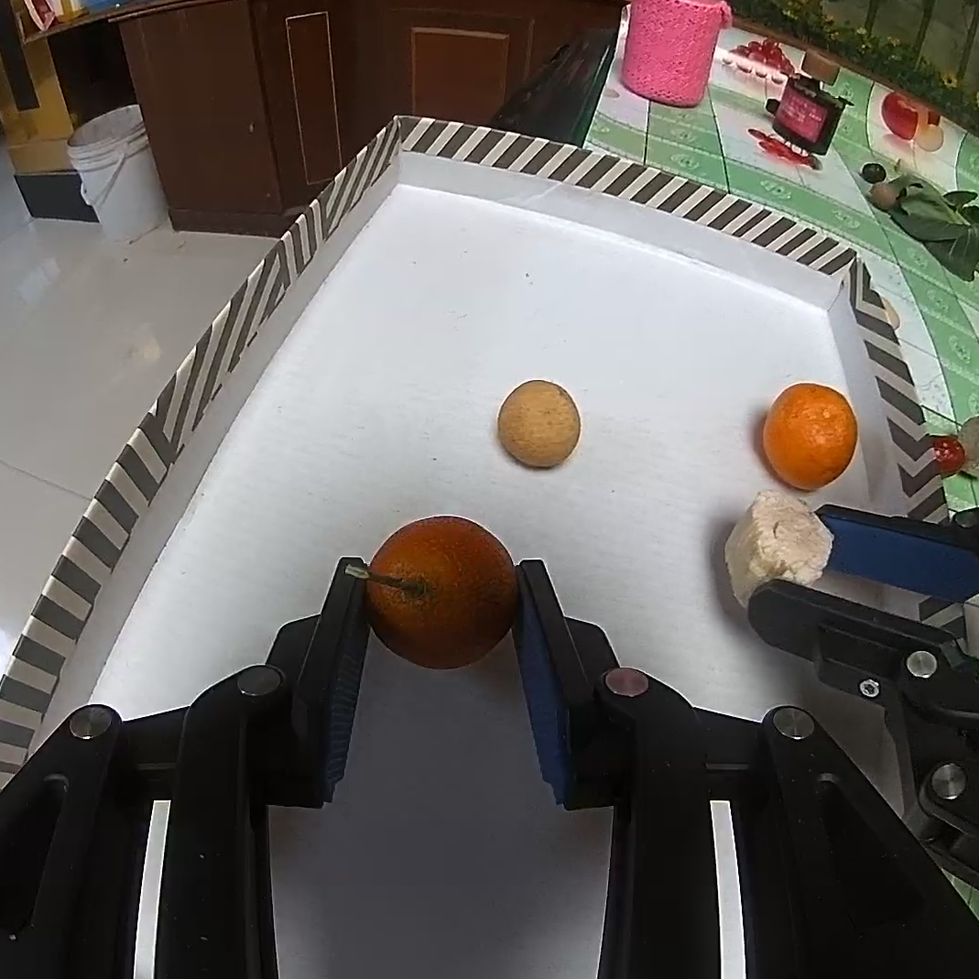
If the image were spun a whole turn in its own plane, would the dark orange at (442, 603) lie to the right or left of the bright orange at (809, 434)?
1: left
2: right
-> 1
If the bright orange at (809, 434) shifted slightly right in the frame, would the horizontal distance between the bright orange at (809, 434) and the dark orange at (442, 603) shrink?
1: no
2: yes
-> 1
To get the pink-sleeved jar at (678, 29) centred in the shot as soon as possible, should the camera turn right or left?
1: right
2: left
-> 1
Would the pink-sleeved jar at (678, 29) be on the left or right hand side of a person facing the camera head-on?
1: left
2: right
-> 1
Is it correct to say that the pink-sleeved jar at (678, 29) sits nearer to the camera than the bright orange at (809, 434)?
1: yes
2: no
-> 2
